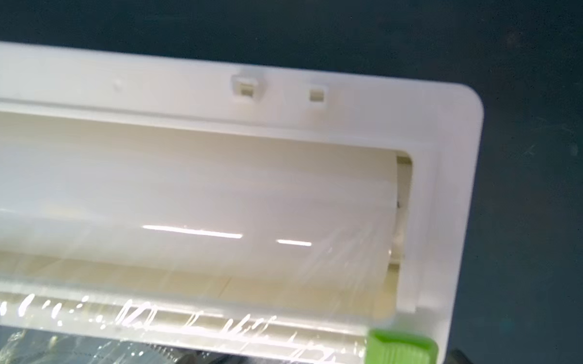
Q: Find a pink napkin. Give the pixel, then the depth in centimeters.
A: I don't see any pink napkin in this image.
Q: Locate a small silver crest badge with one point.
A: This photo doesn't show any small silver crest badge.
